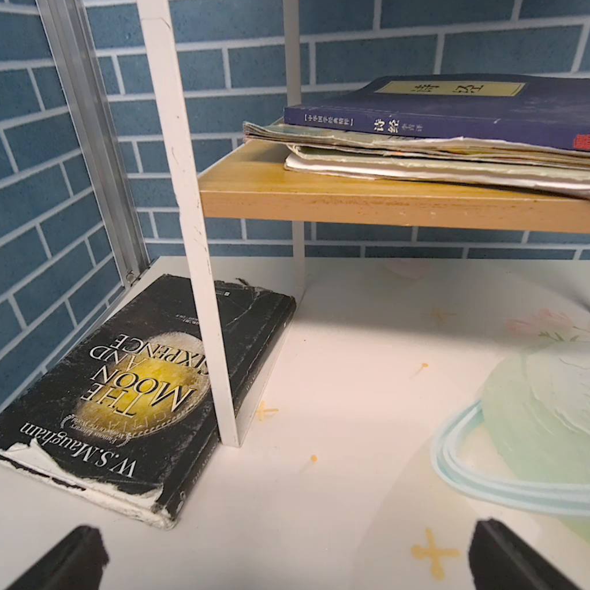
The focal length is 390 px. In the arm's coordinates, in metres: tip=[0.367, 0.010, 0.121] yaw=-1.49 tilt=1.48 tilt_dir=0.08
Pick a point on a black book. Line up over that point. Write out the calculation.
Black book: at (135, 393)
Spot straight below the gripper: below the image
Gap right in the image ≈ -0.114 m
Gap up in the image ≈ 0.154 m
Image right, in the arm's axes = (cos(yaw), sin(yaw)) = (cos(-1.49), sin(-1.49)) = (0.081, -0.997)
Image up, in the arm's axes = (-sin(yaw), cos(yaw)) = (0.997, 0.081)
Move = gap right * image right + gap up * image up = -0.114 * (0.081, -0.997) + 0.154 * (0.997, 0.081) = (0.144, 0.126) m
Goal = tip + move = (0.367, 0.010) + (0.144, 0.126) = (0.511, 0.136) m
Length of the move = sqrt(0.144^2 + 0.126^2) = 0.191 m
Already lined up (within 0.02 m)? 0.191 >= 0.02, so no
